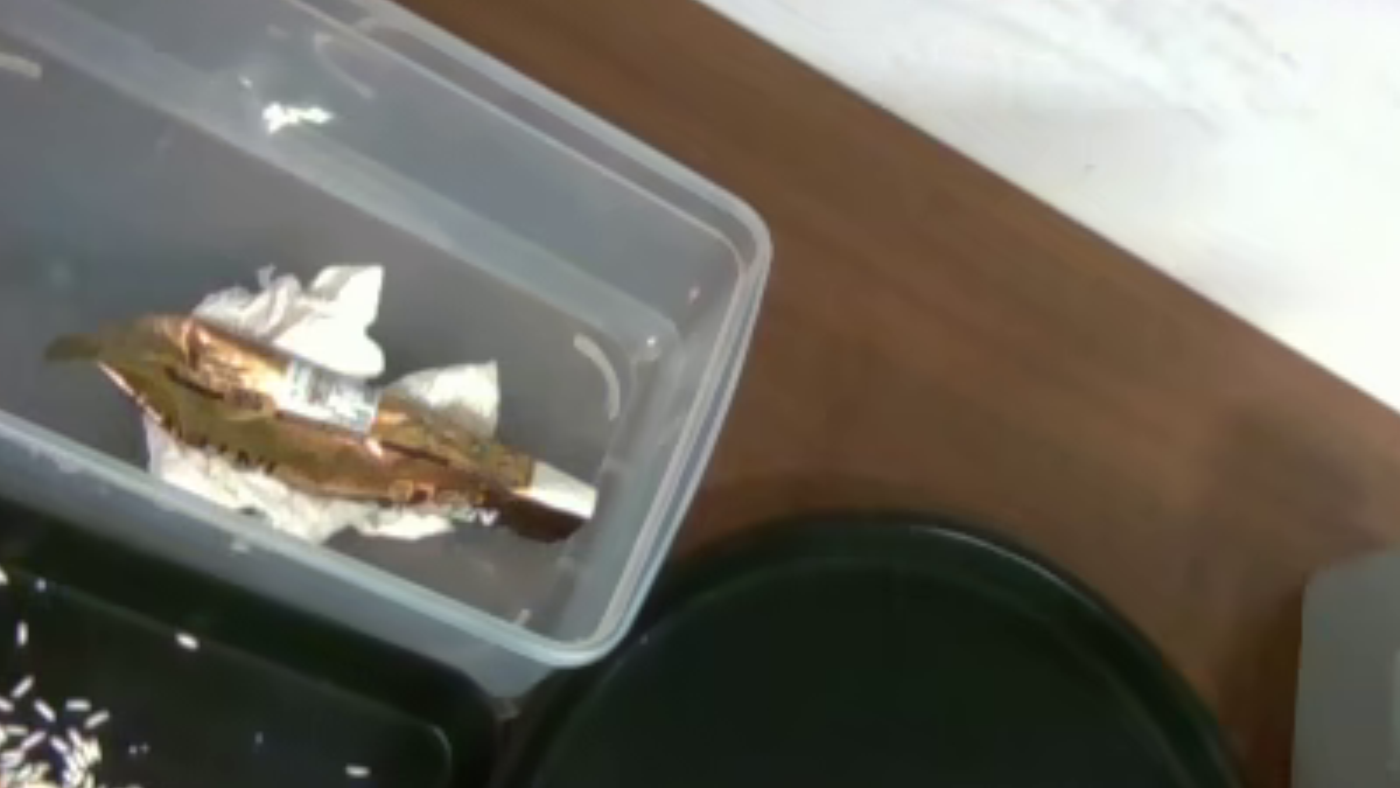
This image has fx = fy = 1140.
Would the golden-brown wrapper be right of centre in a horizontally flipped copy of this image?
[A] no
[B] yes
B
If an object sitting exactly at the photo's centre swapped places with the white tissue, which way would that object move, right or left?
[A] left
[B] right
A
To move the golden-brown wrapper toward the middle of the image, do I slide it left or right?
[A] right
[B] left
A
